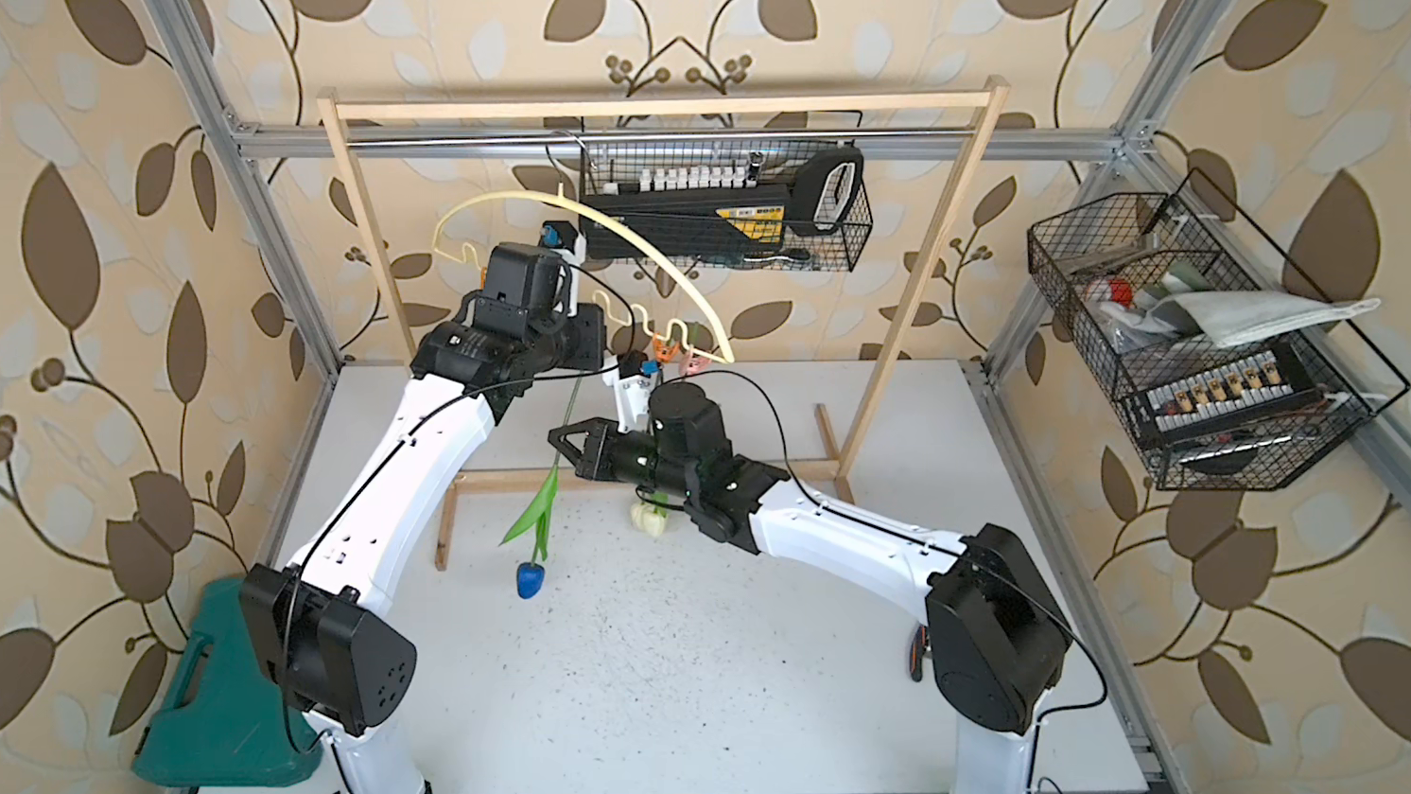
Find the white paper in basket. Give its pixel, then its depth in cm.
(1229, 316), 64.5 cm
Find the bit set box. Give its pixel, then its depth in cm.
(1267, 381), 66.3 cm
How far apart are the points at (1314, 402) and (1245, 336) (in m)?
0.102
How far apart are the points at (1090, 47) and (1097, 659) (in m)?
0.773
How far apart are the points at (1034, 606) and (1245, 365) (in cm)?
40.4
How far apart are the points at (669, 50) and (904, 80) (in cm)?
30.4
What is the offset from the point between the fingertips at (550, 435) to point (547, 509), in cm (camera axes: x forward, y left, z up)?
-0.4, 0.4, -8.6
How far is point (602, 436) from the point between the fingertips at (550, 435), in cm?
11.3
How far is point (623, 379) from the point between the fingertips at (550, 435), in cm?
12.0
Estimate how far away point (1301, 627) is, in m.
0.711
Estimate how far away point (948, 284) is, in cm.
113.7
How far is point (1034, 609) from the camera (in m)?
0.514
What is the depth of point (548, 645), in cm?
91.5
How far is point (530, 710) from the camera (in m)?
0.861
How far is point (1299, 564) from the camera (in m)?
0.712
